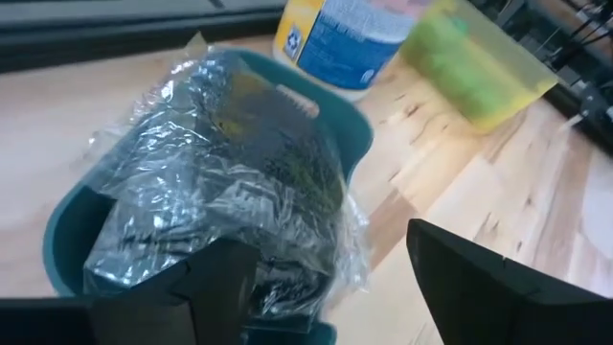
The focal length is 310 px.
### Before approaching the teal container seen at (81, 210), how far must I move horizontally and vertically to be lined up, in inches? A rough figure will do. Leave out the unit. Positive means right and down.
(-3, +0)

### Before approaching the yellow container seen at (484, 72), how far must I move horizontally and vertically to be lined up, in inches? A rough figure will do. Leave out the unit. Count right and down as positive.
(+7, -2)

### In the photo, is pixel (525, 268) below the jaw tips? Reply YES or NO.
YES

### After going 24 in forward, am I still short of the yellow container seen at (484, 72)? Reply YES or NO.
NO

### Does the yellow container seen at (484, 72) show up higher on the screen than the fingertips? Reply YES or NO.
YES

